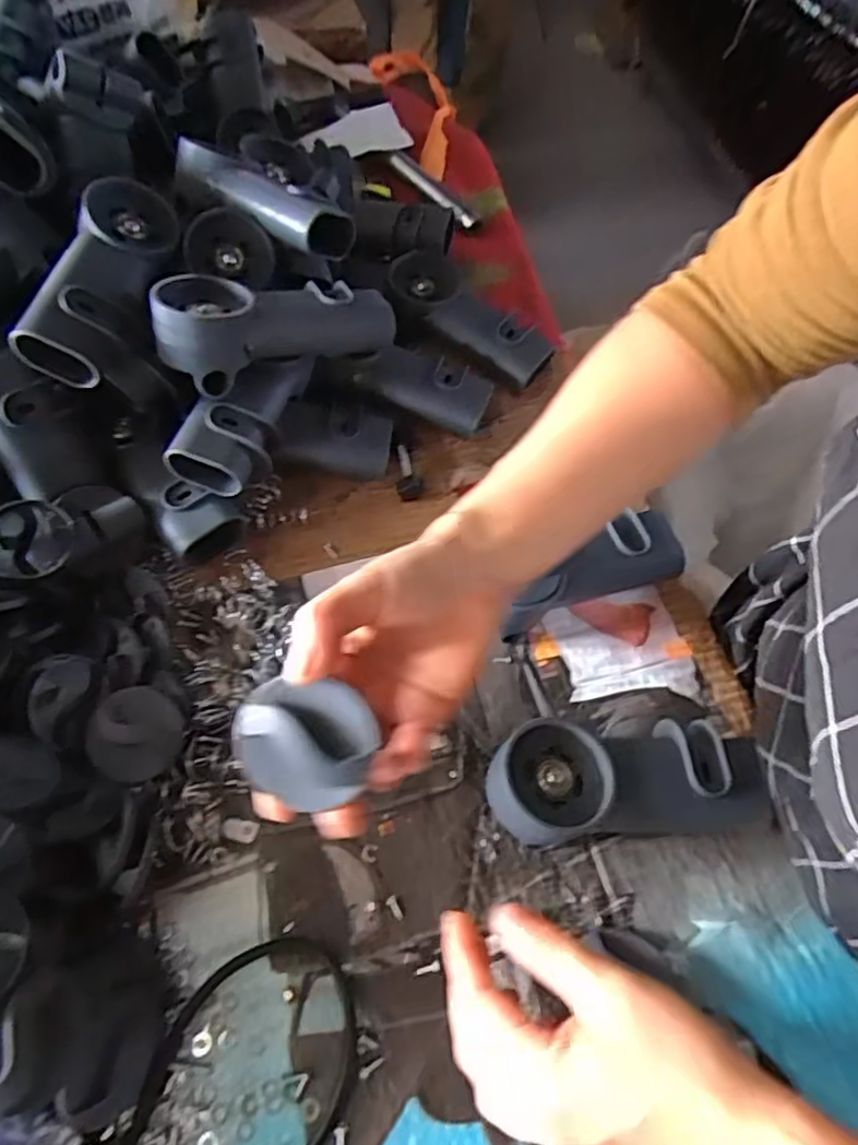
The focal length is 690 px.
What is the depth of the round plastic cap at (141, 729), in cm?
42.5
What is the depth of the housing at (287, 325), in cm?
48.5
